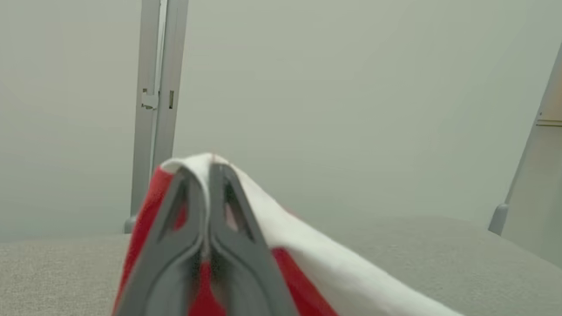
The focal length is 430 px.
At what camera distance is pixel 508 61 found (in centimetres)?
115.4

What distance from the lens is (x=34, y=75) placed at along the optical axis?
2.147ft

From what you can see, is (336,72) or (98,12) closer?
(98,12)

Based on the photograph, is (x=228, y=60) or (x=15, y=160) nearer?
(x=15, y=160)

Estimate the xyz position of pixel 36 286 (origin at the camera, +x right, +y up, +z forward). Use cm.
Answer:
(-24.1, -13.0, 38.8)

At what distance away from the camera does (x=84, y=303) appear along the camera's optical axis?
38.1 centimetres

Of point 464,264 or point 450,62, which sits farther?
point 450,62

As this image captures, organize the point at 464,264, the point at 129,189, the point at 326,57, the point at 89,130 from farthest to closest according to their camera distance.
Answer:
the point at 326,57 > the point at 129,189 > the point at 89,130 > the point at 464,264

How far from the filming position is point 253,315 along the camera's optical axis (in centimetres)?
6.9

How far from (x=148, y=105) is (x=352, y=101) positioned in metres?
0.448

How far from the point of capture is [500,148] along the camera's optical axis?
1253 millimetres

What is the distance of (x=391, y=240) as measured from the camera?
0.656 metres

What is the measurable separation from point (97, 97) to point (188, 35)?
20.2cm

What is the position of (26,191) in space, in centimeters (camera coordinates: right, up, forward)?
(-46.2, -6.1, 71.1)

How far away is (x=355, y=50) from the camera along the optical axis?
0.940 m

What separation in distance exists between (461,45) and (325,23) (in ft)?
1.202

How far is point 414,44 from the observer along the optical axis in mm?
1007

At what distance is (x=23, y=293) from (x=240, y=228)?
38.9 cm

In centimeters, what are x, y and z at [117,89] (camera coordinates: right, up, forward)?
(-29.1, 12.5, 72.9)

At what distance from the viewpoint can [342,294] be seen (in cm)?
11.6

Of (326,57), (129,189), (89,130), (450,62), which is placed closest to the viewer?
(89,130)

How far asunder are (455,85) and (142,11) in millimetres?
755

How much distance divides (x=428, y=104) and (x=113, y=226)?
76.7 centimetres
